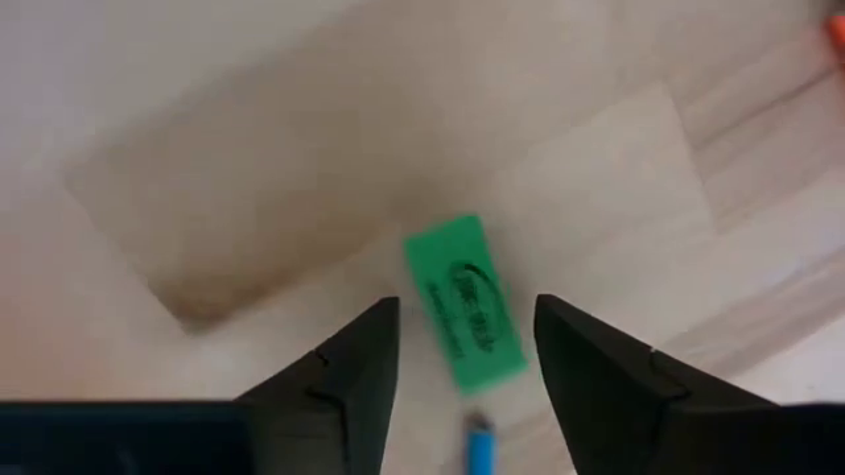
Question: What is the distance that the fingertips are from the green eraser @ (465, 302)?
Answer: 0.1 inches

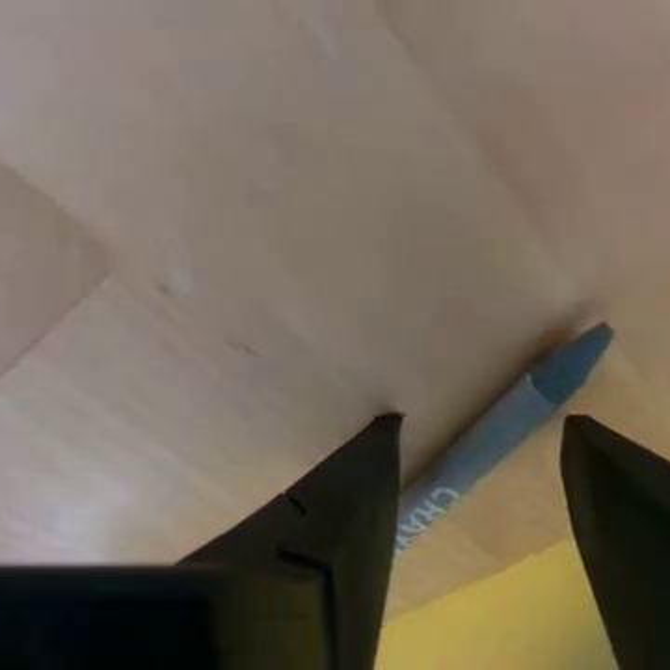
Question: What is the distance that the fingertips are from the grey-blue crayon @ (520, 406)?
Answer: 0.5 inches

